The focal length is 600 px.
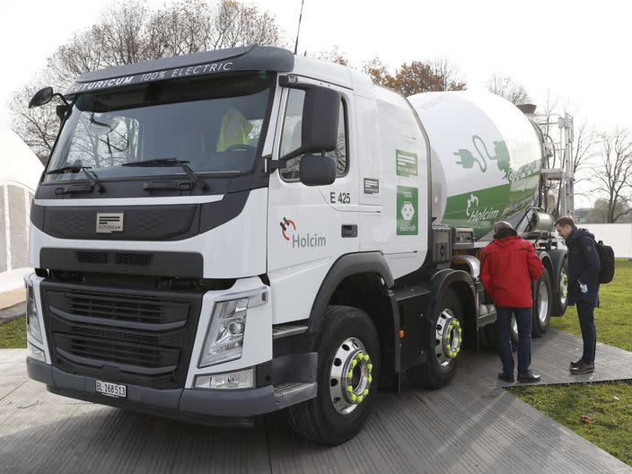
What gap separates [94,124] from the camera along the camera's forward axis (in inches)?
183

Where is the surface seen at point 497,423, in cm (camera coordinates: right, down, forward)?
(159, 162, 518)

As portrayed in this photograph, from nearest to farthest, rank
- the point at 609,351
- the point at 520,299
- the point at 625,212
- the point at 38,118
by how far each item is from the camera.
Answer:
the point at 520,299, the point at 609,351, the point at 38,118, the point at 625,212

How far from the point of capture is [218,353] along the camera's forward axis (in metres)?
3.82

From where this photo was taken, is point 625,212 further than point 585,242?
Yes

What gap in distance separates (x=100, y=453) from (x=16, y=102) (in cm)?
2830

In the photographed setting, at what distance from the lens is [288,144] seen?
412 cm

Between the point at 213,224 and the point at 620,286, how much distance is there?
15.8 metres

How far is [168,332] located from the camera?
390 centimetres

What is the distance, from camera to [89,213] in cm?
423

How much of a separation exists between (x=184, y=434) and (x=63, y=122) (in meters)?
2.74

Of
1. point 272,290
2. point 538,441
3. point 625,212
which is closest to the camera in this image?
point 272,290

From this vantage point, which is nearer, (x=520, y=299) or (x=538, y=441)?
(x=538, y=441)

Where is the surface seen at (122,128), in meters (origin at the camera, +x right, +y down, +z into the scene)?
(-1.45, -0.81, 4.50)

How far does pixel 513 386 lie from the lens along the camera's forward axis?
628 cm

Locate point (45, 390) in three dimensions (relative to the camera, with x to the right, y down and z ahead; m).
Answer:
(-2.85, 1.62, 6.37)

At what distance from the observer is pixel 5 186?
42.4 feet

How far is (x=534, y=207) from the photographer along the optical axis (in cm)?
917

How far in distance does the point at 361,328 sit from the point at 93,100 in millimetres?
2781

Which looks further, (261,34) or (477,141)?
(261,34)

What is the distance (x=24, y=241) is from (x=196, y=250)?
1159 cm

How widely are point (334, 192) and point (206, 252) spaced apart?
122cm

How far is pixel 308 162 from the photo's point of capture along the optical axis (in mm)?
4013
